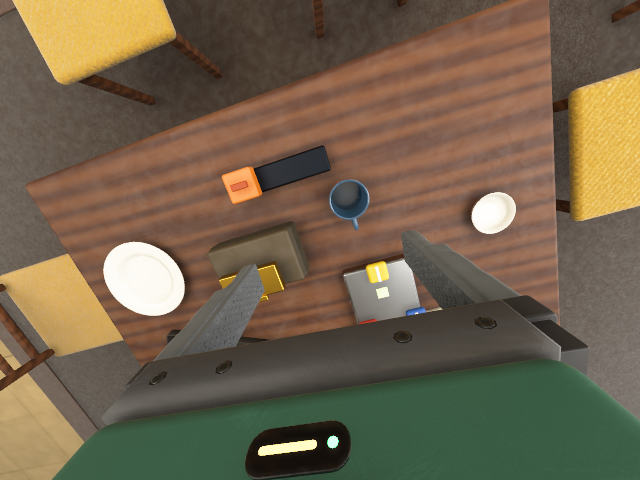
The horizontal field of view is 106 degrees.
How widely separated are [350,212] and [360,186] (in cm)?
6.4

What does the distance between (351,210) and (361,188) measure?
0.059 meters

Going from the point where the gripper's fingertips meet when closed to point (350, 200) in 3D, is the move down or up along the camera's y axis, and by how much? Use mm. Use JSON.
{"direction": "up", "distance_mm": 116}

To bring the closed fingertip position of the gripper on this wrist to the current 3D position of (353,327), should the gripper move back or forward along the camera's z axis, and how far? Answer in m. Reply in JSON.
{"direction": "back", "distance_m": 0.113}

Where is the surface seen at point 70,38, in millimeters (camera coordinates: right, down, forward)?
(-805, -650, 782)

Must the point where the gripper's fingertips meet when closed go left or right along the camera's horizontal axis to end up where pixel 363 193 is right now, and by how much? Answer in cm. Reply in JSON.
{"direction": "right", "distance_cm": 9.4}

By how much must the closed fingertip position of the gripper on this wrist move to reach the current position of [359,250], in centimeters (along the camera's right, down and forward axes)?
(9.9, 1.1, 46.7)

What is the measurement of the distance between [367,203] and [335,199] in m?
0.112

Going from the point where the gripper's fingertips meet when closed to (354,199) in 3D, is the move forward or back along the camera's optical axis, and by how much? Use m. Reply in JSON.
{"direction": "forward", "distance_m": 0.421}

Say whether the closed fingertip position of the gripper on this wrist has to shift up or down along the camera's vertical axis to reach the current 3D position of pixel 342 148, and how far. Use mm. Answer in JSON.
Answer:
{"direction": "up", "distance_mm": 235}

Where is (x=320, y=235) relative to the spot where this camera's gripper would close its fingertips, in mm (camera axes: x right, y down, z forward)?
(-6, -29, 458)

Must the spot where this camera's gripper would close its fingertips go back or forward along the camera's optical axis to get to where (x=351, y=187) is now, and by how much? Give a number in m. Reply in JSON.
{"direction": "forward", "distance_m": 0.412}

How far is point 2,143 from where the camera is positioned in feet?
4.360

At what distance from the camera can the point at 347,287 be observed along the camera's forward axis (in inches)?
25.51

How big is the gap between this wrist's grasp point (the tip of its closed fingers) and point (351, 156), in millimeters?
457

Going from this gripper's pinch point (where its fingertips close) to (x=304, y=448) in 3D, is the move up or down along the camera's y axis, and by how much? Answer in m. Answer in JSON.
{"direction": "down", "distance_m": 0.019}

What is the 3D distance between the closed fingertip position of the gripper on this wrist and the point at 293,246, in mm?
395

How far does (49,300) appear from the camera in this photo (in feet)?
3.566

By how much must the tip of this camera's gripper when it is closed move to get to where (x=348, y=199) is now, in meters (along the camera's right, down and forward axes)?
(0.064, -0.119, 0.421)

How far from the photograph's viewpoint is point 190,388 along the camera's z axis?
0.064 m
